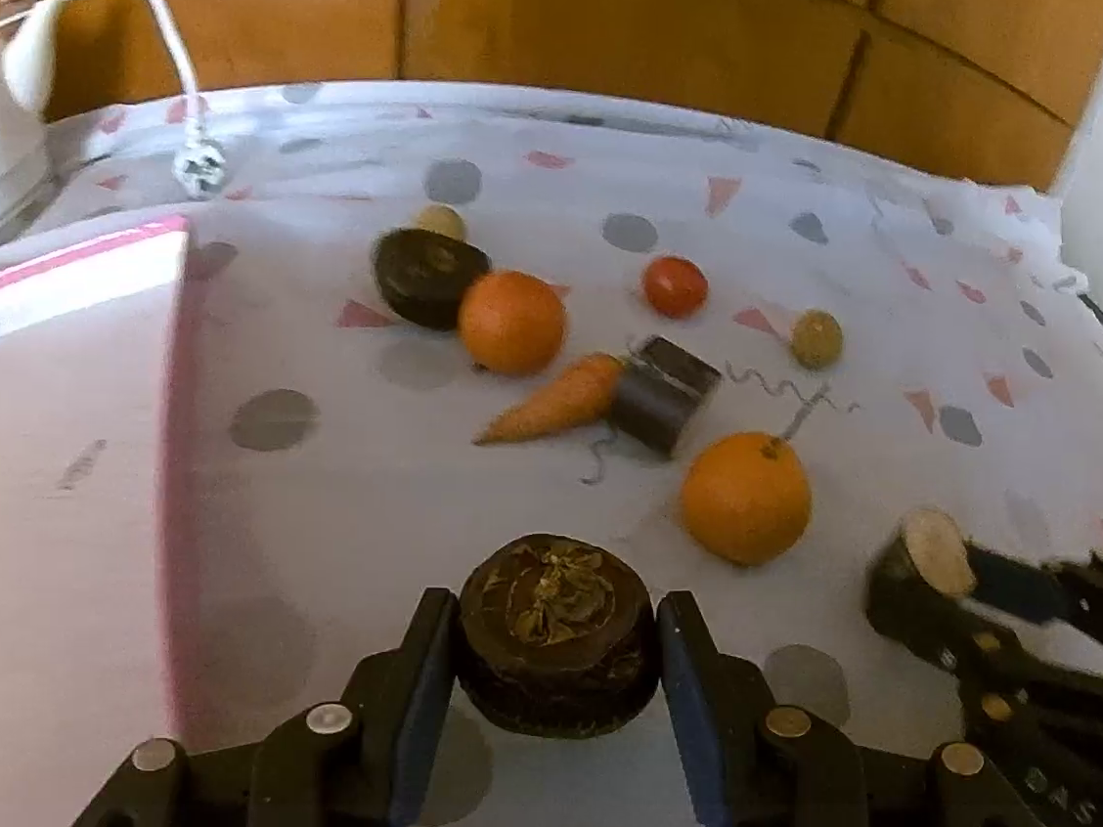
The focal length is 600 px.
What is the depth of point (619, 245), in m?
0.306
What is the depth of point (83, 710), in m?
0.109
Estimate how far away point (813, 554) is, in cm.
18.8
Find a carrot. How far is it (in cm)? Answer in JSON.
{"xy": [579, 397], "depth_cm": 20.3}
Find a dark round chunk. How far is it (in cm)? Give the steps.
Location: (557, 640)
Endpoints: (454, 635), (656, 635)
Size in pixels = 656 - 454 = 202 px
Real size ≈ 3.8 cm
Distance = focal length × real size / size in pixels = 600 × 3.8 / 202 = 11.3 cm
